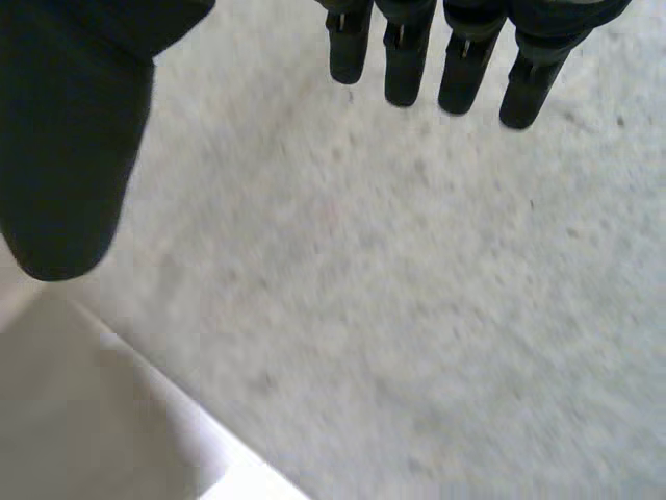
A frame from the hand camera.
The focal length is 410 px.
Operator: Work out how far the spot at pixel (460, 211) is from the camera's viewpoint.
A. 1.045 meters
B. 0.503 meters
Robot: B
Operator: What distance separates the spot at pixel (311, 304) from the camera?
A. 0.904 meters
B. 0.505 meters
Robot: B
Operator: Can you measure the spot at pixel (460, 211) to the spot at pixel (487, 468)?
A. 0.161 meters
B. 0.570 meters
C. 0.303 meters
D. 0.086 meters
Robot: C
